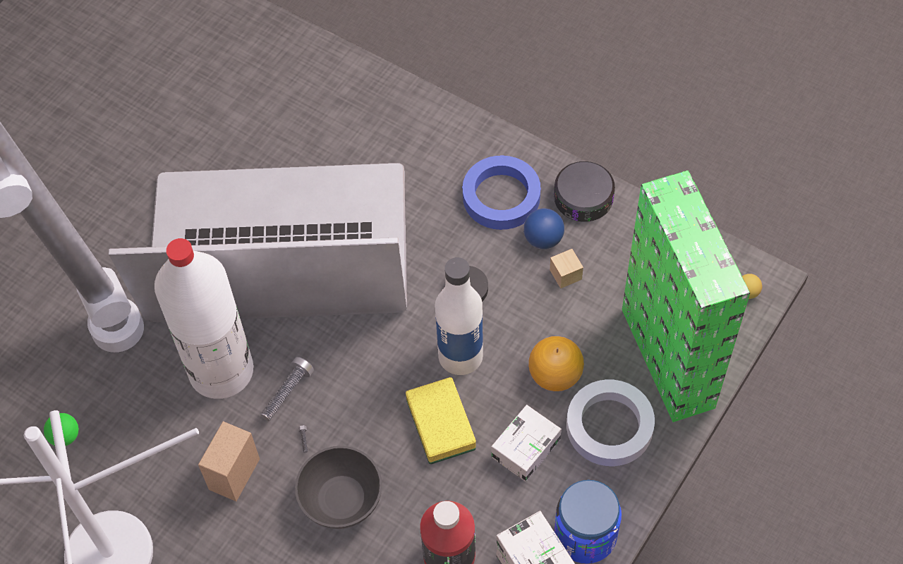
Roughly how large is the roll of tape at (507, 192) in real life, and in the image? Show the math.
True size: about 10.9 cm
Opposite edges: (463, 192), (540, 192)
Size in the image = 540 - 463 = 77 px
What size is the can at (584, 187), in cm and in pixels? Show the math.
True size: about 8.9 cm
Opposite edges: (584, 161), (584, 221)
Size in the image = 221 - 161 = 60 px
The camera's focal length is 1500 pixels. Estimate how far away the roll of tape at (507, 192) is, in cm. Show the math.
Depth = focal length * true size / size in the image = 1500 * 10.9 / 77 = 212.3 cm
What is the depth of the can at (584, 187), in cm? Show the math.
Depth = focal length * true size / size in the image = 1500 * 8.9 / 60 = 222.5 cm
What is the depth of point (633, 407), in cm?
195.7
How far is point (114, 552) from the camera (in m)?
1.873
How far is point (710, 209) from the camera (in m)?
2.882
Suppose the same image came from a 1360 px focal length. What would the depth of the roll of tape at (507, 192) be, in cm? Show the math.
Depth = focal length * true size / size in the image = 1360 * 10.9 / 77 = 192.5 cm
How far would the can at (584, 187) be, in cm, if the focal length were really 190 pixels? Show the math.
Depth = focal length * true size / size in the image = 190 * 8.9 / 60 = 28.2 cm
